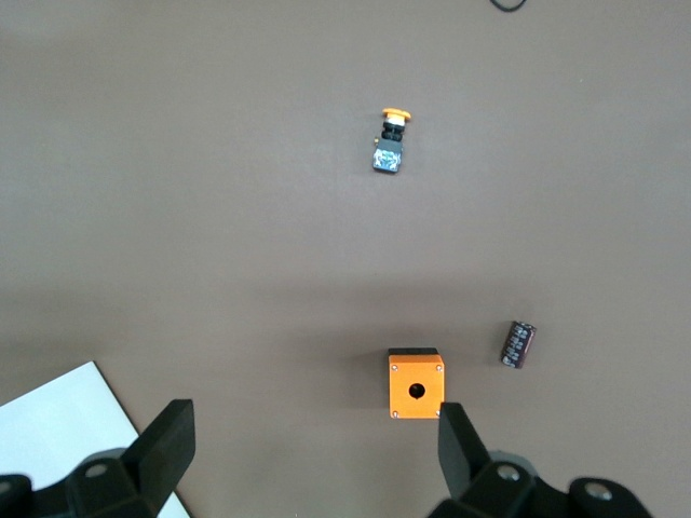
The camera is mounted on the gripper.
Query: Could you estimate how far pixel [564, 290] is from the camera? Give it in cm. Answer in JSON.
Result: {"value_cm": 59.2}
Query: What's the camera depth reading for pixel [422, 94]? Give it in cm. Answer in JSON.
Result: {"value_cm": 57.0}
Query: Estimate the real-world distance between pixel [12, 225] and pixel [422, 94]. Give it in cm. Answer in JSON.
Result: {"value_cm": 64.1}
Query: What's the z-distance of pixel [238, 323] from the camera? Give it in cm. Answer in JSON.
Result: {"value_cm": 62.8}
